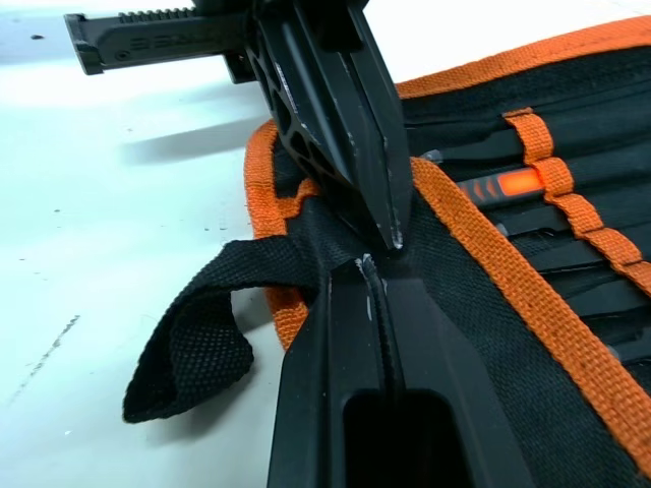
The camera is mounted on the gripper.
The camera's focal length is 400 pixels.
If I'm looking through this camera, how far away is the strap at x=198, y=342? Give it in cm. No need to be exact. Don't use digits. nine centimetres
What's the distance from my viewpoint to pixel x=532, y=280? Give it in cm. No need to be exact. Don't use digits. ten centimetres
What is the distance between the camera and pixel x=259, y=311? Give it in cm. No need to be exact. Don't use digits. ten centimetres
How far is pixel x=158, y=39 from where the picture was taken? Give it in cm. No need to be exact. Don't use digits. thirteen centimetres
